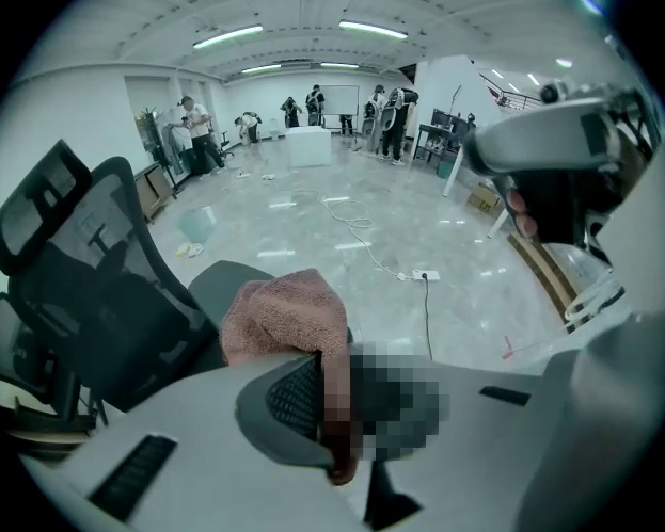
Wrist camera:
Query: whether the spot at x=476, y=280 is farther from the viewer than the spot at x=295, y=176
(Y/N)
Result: N
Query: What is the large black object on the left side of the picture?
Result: It is an office chair with a mesh back and a headrest.
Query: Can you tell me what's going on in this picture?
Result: A wide-angle view shows a bright room with a shiny floor, black office chairs and a brownish-pink cloth up close, and several people standing or bending over in the background.
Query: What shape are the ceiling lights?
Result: The ceiling lights are long, straight and narrow.
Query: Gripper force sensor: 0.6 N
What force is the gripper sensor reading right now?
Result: The gripper force sensor reads 0.6 N.
